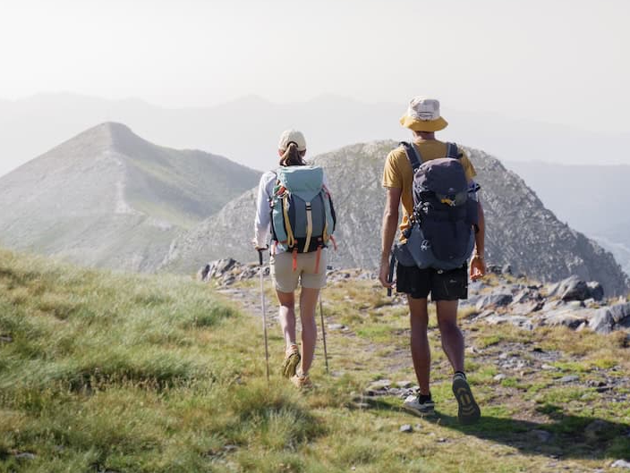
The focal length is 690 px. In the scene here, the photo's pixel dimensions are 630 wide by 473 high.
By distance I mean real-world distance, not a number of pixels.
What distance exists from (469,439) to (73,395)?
173 inches

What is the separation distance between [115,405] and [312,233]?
3.14 metres

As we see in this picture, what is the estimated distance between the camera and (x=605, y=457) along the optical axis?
7463mm

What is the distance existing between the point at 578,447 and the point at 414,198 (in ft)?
10.5

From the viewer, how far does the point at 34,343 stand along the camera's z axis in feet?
28.6

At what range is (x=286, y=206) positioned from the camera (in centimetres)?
872

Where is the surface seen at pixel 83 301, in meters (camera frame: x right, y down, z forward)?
(-3.95, 1.12, 11.57)

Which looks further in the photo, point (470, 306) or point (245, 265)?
point (245, 265)

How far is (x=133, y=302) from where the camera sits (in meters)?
12.7

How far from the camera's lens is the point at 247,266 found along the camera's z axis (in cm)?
2217

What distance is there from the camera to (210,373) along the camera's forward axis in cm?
890

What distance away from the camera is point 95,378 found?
26.8 feet

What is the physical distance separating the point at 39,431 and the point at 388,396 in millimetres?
4737

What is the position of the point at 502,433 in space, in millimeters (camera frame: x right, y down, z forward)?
(2138, 2258, 8250)

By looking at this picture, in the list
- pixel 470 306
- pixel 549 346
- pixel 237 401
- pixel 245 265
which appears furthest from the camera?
pixel 245 265

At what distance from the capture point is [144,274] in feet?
58.4

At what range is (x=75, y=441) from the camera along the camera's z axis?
6.34 meters

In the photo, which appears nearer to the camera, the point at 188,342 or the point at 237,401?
the point at 237,401

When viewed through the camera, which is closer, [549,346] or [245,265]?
[549,346]

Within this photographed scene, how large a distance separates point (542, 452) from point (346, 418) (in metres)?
2.10

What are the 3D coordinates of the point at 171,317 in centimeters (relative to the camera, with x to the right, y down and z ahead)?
(-254, 144, 1209)

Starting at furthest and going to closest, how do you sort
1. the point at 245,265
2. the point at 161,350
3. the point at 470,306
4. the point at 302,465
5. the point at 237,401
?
the point at 245,265 → the point at 470,306 → the point at 161,350 → the point at 237,401 → the point at 302,465

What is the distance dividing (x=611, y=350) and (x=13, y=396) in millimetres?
8676
